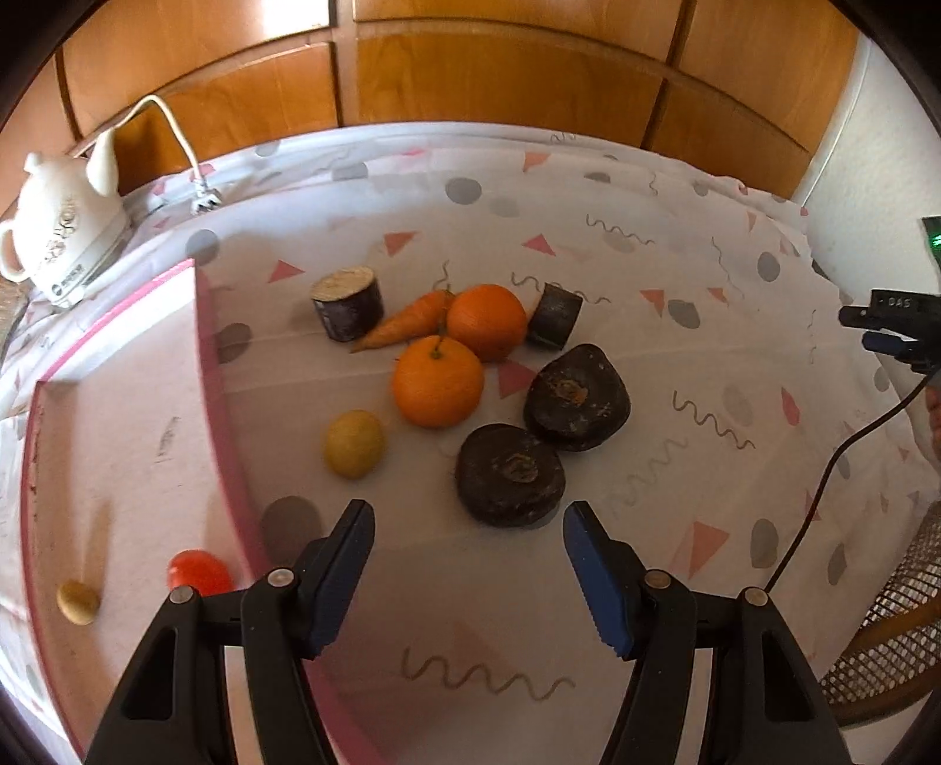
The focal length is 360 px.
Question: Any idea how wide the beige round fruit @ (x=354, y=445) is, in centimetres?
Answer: 3 centimetres.

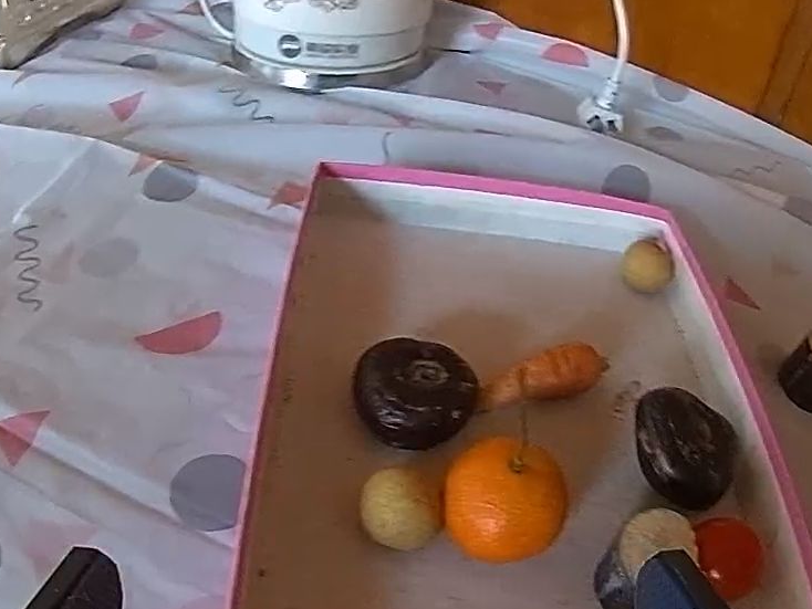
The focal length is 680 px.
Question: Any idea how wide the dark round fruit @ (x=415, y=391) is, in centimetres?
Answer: 4 centimetres.

